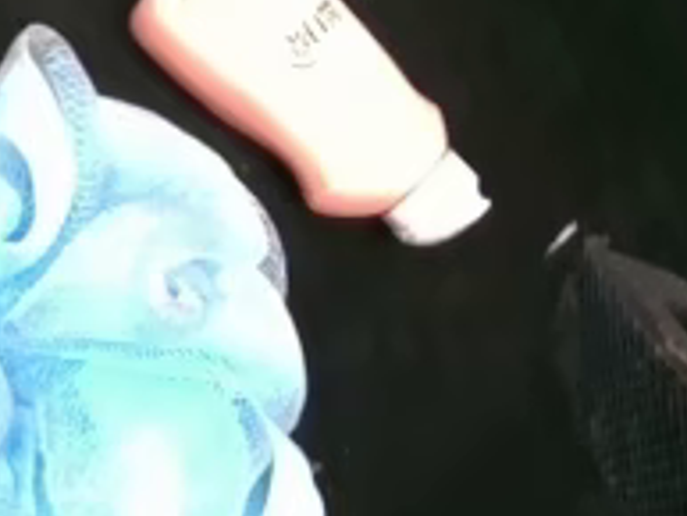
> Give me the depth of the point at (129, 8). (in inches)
13.7
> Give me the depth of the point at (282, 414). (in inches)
9.0
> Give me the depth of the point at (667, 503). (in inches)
4.3
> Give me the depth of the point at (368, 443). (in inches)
13.2
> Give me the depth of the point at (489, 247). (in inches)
15.3
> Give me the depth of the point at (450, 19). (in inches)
16.5
